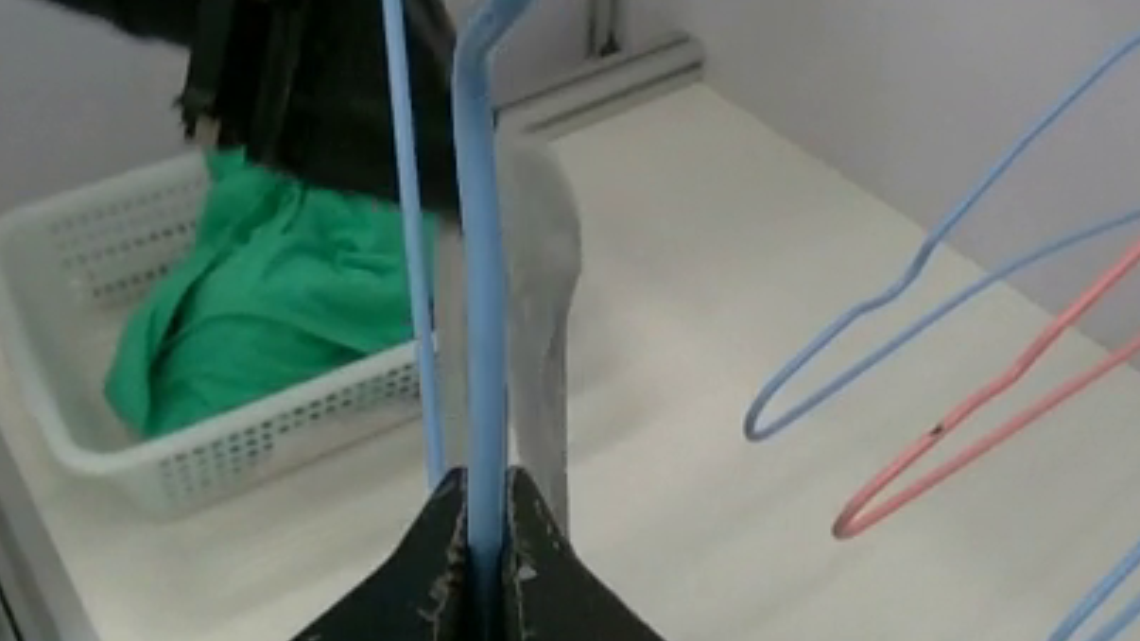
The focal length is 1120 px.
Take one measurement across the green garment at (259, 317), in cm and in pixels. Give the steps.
Actual size: about 14.7 cm
Opposite edges: (156, 283), (366, 353)
Size in pixels = sqrt((366 - 156)^2 + (353 - 283)^2) = 221 px
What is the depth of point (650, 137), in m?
1.02
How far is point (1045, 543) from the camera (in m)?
0.70
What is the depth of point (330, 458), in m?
0.74
